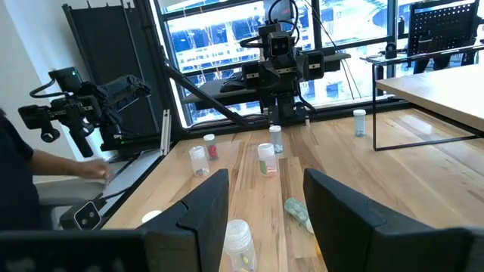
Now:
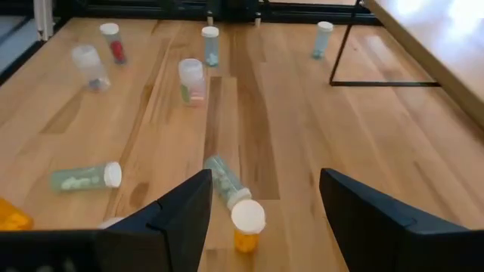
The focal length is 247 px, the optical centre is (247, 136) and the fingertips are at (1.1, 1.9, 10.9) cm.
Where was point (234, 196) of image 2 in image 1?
[308, 223]
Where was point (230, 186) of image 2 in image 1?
[305, 218]
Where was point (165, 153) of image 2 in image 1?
[254, 205]
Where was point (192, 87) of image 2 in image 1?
[268, 161]
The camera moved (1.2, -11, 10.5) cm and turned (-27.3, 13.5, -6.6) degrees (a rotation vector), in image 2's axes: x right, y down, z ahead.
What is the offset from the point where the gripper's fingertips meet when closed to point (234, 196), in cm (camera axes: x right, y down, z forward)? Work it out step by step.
In image 1: (308, 223)
Lens distortion: small
Corrected for the turn = (308, 223) rotated by (27.3, -13.5, 6.6) degrees = (243, 103)
Shift in y = 103 - 196 = -93 px
Pixels from centre = 103 - 136 = -33 px
Depth = (focal length × move down - pixels from centre × move ahead) / shift = (247 × (-11) - (-33) × 10.5) / (-93) = (-2717 - (-346.5)) / (-93) = -2370.5 / (-93) = 25.5 cm
Right of the camera = (x - centre x) × depth / focal length = (234 - 247) × 25.5 / 247 = -1.3 cm
Down from the camera = (y - centre y) × depth / focal length = (196 - 136) × 25.5 / 247 = 6.2 cm
From the fingertips = (right, down, depth) - fingertips = (-1.3, 6.2, 25.5) - (1.1, 1.9, 10.9) = (-2.4, 4.3, 14.6) cm
Between the fingers? no
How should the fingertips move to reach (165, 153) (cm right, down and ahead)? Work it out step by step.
In image 1: (254, 205)
Lens distortion: small
Corrected for the turn = (254, 205) rotated by (27.3, -13.5, 6.6) degrees = (193, 82)
Shift in y = 82 - 153 = -71 px
Pixels from centre = 82 - 136 = -54 px
Depth = (focal length × move down - pixels from centre × move ahead) / shift = (247 × (-11) - (-54) × 10.5) / (-71) = (-2717 - (-567)) / (-71) = -2150 / (-71) = 30.3 cm
Right of the camera = (x - centre x) × depth / focal length = (165 - 247) × 30.3 / 247 = -10.1 cm
Down from the camera = (y - centre y) × depth / focal length = (153 - 136) × 30.3 / 247 = 2.1 cm
From the fingertips = (right, down, depth) - fingertips = (-10.1, 2.1, 30.3) - (1.1, 1.9, 10.9) = (-11.2, 0.2, 19.4) cm
Between the fingers? no
